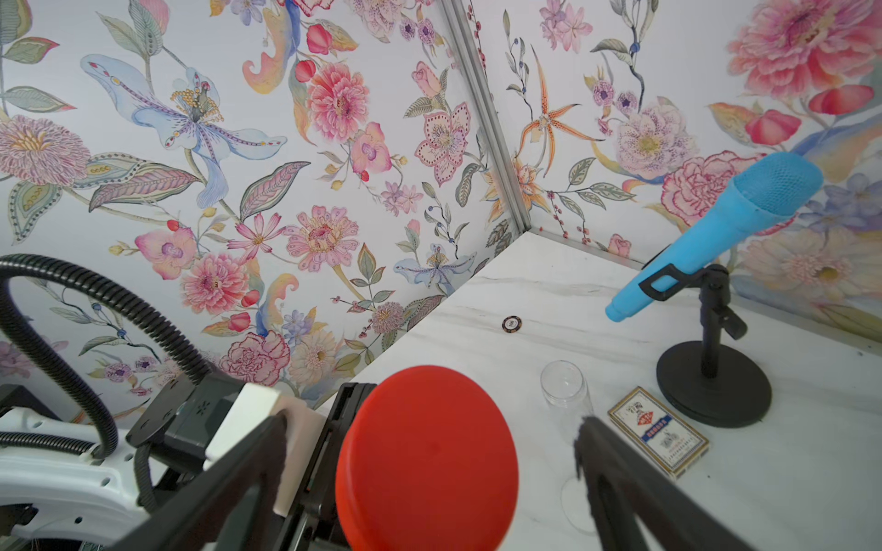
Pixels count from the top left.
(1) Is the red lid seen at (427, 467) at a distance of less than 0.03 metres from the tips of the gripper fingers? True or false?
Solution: True
